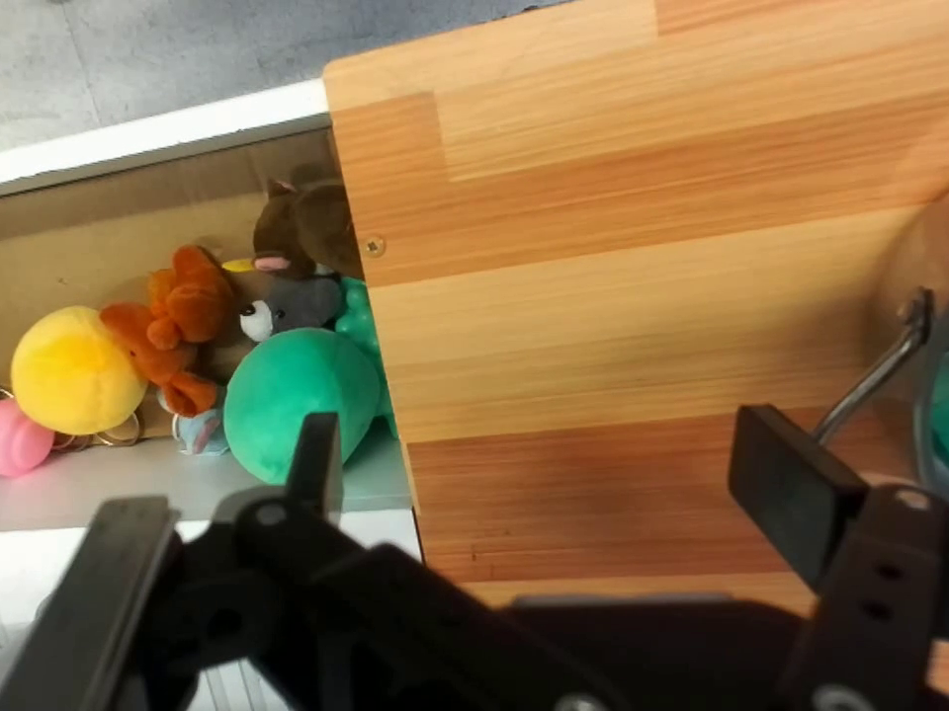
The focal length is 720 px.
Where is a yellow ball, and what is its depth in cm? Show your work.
Position in the image: (78, 386)
Edges: (34, 325), (106, 428)
Apparent span = √((106 - 34)² + (428 - 325)²) = 126 px
Real span ≈ 6.2 cm
Depth = focal length × real span / apparent span = 720 × 6.2 / 126 = 35.4 cm
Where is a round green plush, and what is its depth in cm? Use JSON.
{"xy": [306, 373], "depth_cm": 30.8}
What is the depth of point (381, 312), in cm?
26.6
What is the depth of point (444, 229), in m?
0.252
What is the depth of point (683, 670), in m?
0.084
